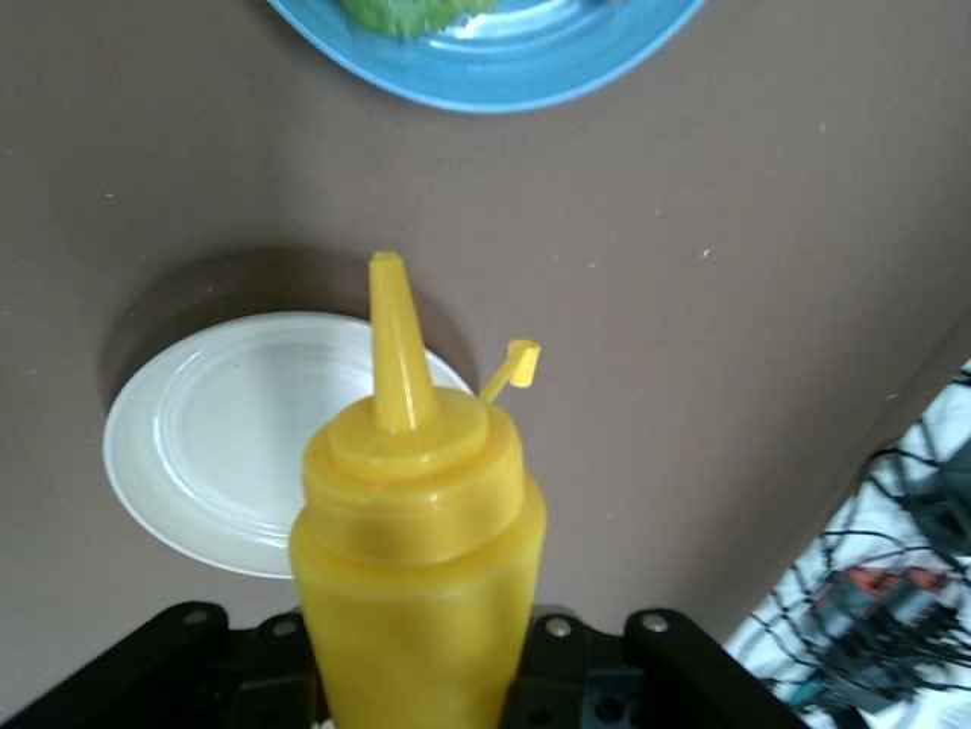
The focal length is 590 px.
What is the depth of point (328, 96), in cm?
24.1
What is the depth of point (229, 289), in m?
0.279
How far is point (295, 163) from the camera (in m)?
0.253
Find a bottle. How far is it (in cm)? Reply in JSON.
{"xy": [413, 518], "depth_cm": 8.8}
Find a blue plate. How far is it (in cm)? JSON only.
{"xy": [501, 69], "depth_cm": 23.1}
